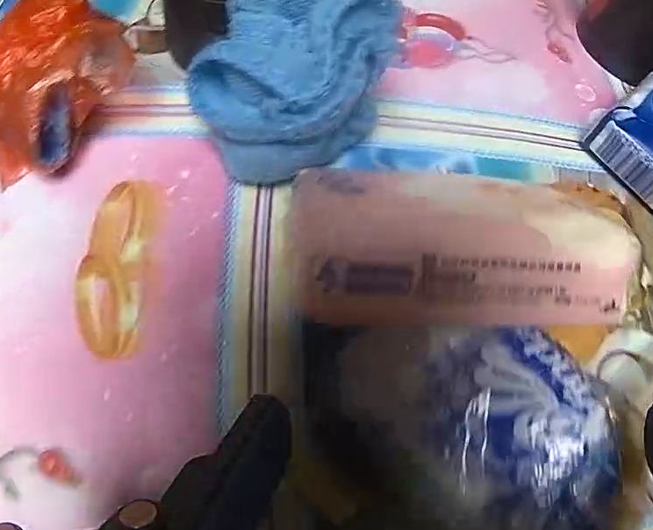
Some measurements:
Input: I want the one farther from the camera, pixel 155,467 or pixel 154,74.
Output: pixel 154,74
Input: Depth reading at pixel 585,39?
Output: 216 millimeters
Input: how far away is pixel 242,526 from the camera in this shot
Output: 88 millimeters
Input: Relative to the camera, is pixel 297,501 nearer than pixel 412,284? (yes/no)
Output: no
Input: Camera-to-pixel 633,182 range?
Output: 173 millimeters
